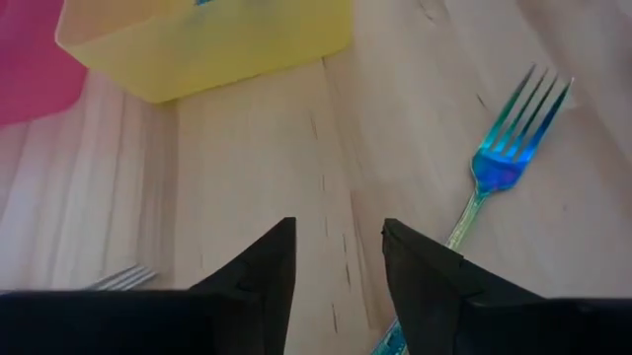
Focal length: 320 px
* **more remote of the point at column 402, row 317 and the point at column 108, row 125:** the point at column 108, row 125
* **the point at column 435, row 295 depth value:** 7.1 cm
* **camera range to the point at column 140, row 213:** 21.0 cm
